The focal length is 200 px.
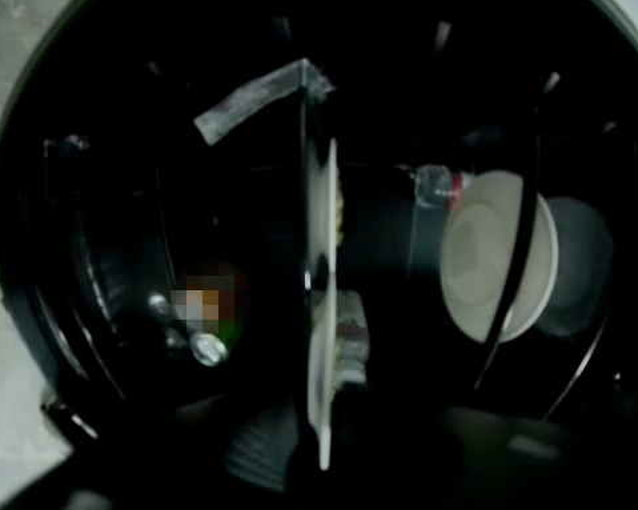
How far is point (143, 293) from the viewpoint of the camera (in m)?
0.241

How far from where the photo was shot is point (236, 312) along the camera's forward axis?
0.276 metres

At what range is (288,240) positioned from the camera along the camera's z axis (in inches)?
12.81

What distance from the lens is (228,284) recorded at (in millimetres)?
267

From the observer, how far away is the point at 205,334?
0.759ft

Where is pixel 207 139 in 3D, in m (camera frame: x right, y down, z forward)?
(-0.072, -0.078, 0.115)

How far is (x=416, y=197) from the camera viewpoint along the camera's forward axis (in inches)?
11.54

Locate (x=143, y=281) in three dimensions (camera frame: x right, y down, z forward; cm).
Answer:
(-26.1, 3.1, 23.9)

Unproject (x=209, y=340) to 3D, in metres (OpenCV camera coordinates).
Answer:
(-0.147, 0.111, 0.232)

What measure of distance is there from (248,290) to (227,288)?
5.4 cm

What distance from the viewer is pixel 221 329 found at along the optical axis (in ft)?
0.794

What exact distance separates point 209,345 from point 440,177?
1.279 feet

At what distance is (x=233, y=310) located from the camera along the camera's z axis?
0.269 m

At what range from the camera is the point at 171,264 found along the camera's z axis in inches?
8.99
